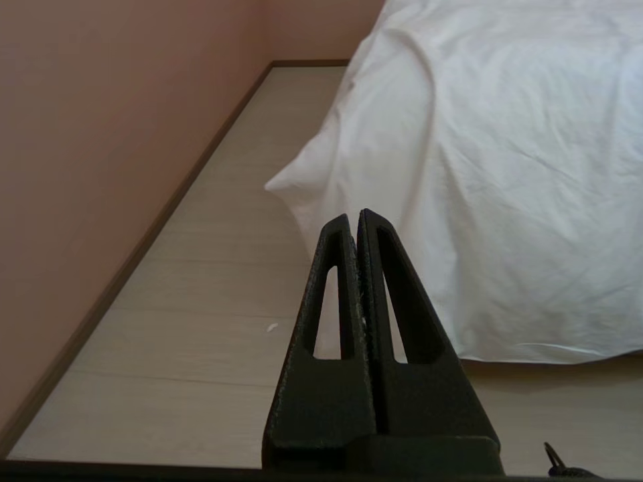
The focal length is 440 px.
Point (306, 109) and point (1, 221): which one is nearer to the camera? When point (306, 109) and point (1, 221) are compared by distance to the camera, the closer is point (1, 221).
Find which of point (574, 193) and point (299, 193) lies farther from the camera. Comparing point (299, 193) and point (574, 193), the more distant object is point (299, 193).
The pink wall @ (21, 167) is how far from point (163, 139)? The distance of point (163, 139) from the pink wall @ (21, 167) is about 0.605m.
